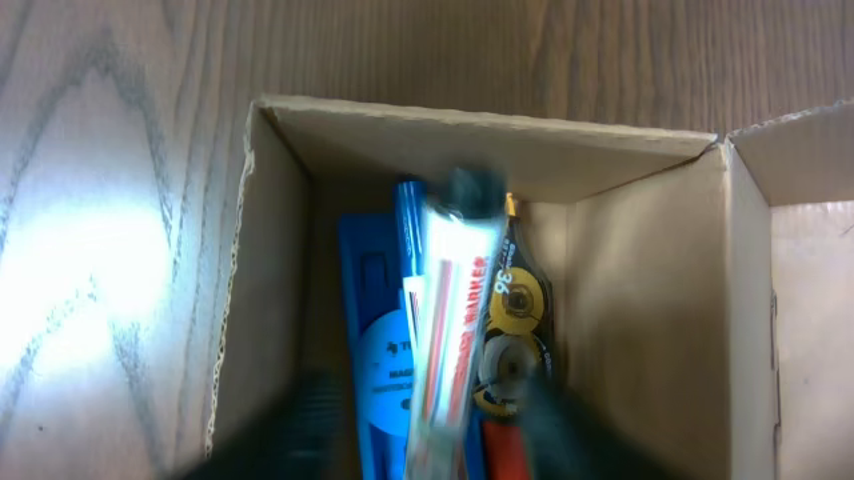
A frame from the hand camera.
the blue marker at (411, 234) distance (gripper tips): 84 mm.
